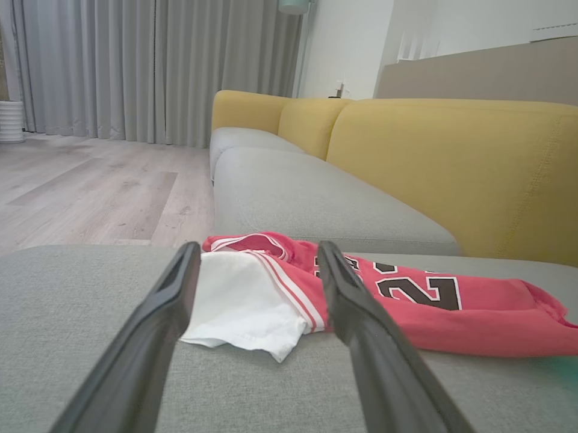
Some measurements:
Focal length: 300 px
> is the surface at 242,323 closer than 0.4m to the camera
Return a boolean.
true
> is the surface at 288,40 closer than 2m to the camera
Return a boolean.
false
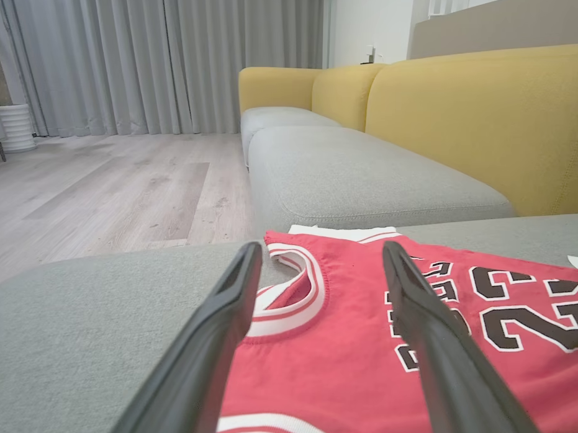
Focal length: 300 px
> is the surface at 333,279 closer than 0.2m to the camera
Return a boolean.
false
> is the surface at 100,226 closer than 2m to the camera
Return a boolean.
true
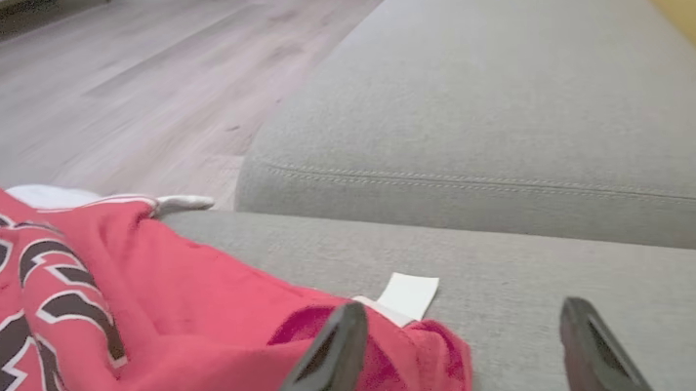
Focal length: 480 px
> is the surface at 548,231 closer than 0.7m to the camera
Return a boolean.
true
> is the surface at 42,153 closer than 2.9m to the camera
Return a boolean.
true
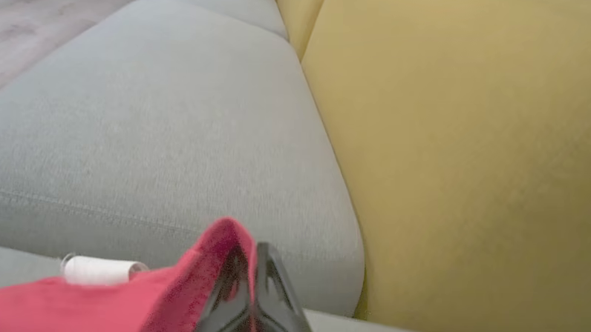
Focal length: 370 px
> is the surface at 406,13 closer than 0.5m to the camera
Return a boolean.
false
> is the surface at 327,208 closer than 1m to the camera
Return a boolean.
true
